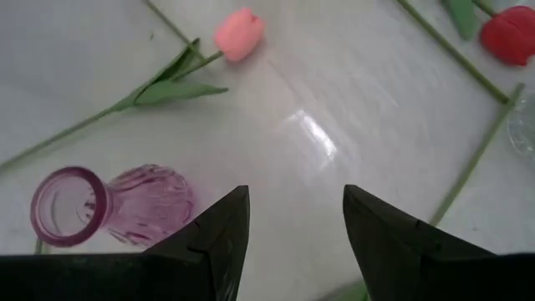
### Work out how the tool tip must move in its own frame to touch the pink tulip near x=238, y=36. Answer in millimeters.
39 mm left / 68 mm up / 153 mm forward.

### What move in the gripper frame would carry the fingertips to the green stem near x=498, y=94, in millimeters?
172 mm right / 23 mm up / 123 mm forward.

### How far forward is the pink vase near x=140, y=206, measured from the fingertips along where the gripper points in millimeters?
43 mm.

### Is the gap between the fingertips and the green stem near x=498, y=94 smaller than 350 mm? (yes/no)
Yes.

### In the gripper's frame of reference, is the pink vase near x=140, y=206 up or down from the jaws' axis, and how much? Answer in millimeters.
31 mm down.

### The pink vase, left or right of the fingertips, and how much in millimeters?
90 mm left.

